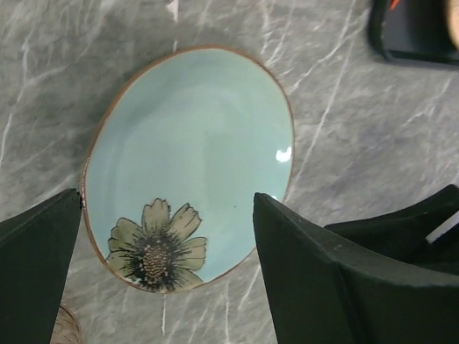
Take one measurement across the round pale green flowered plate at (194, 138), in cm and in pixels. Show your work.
Physical span ~ 19.1 cm
Opposite edges: (122, 278), (251, 59)
Span in pixels = sqrt((251 - 122)**2 + (278 - 59)**2) = 254 px
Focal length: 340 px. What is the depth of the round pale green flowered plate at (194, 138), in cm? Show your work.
Distance = focal length * physical span / span in pixels = 340 * 19.1 / 254 = 25.6 cm
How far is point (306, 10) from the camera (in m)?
0.325
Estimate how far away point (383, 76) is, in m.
0.410
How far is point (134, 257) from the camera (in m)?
0.265
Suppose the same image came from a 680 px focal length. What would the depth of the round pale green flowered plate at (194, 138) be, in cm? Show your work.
Distance = focal length * physical span / span in pixels = 680 * 19.1 / 254 = 51.1 cm
